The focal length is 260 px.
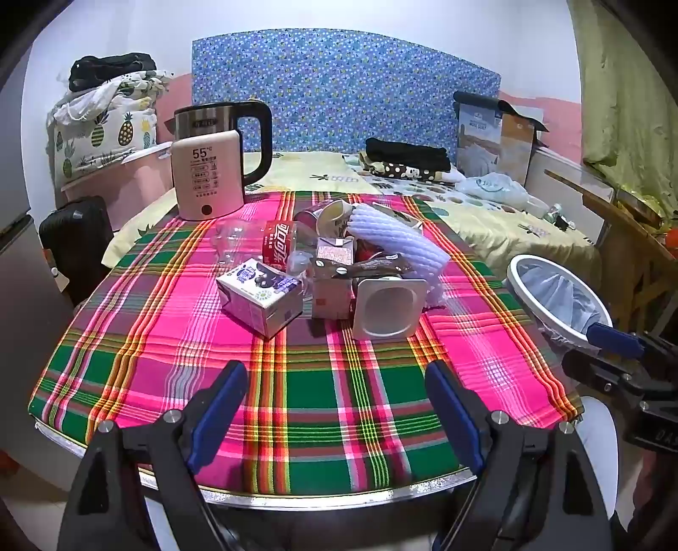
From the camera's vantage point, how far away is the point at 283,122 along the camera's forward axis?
1230mm

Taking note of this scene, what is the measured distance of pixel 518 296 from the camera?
1.055ft

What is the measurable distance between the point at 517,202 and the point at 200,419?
54.32 inches

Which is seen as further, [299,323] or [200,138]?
[200,138]

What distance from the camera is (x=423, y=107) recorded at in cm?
121.9

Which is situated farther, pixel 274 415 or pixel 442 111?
pixel 442 111

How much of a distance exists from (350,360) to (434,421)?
3.38 inches

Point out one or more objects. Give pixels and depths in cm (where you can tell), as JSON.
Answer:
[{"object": "green curtain", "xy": [618, 106]}, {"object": "white wall", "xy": [339, 17]}, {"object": "bed", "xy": [487, 224], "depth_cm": 75.1}, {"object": "blue floral headboard", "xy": [345, 91], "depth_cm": 114.9}]

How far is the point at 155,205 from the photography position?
2.283ft

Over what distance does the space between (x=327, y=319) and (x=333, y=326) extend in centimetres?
1.1

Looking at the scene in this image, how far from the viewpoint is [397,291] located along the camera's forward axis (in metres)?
0.218

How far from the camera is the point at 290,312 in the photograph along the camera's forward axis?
0.779 feet

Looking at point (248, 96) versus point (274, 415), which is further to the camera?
point (248, 96)

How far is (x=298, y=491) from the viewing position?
0.407 ft

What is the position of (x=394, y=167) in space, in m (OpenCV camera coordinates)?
(0.277, -0.582, 1.101)

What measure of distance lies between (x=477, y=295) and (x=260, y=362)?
0.883 ft

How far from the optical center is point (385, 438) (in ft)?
0.516

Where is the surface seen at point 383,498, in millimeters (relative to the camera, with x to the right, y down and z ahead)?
(30, 129, 124)
